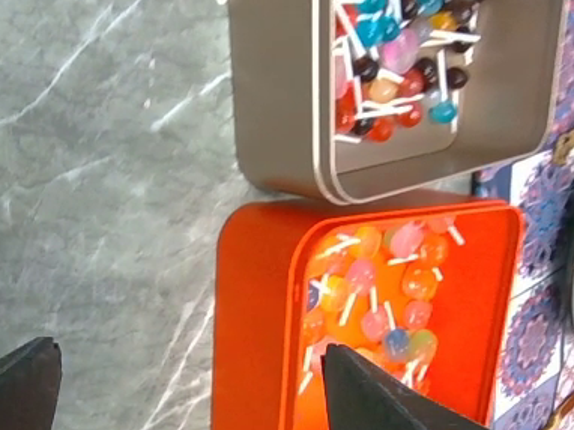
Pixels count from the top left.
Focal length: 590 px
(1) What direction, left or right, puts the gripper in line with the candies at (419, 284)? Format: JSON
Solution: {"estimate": "right"}
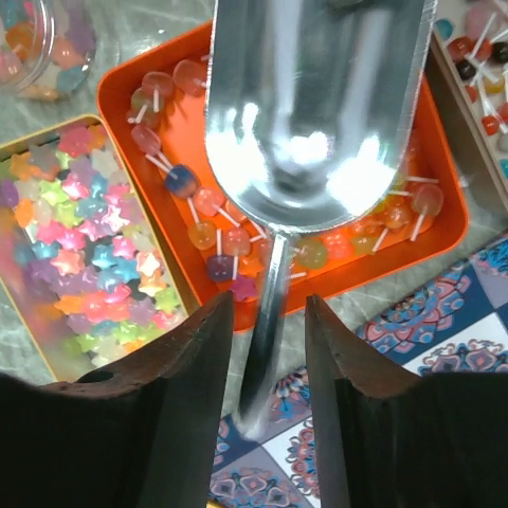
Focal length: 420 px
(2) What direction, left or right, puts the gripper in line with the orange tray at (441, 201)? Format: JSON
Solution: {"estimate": "right"}
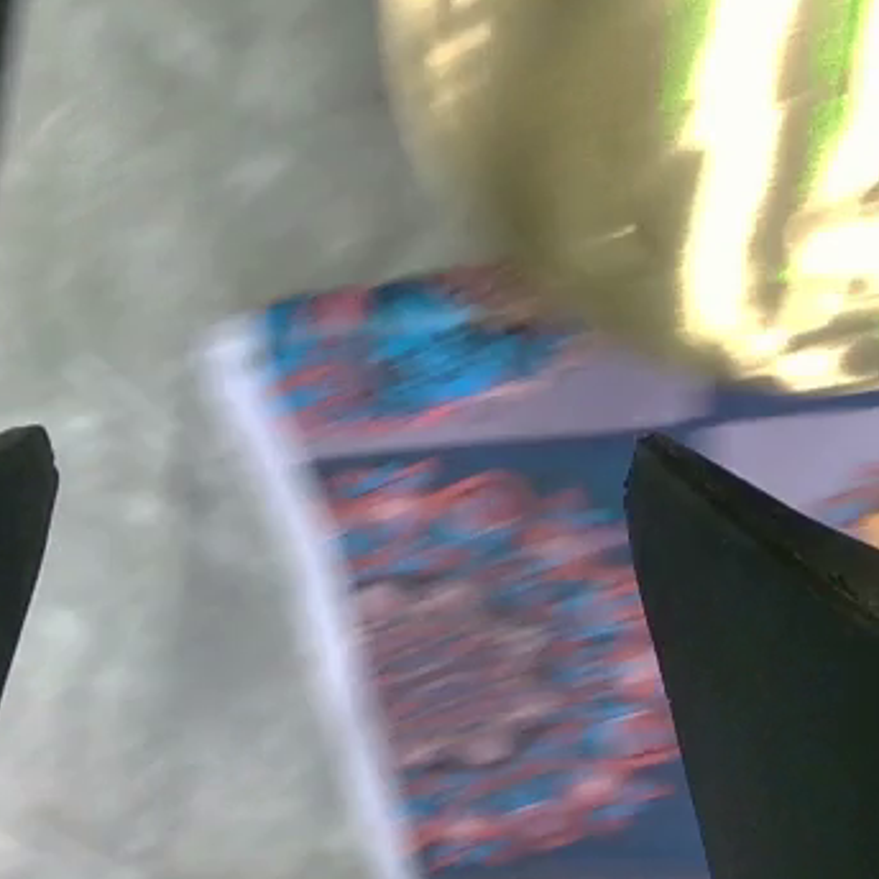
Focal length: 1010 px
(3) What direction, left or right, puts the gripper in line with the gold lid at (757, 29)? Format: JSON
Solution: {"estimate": "right"}
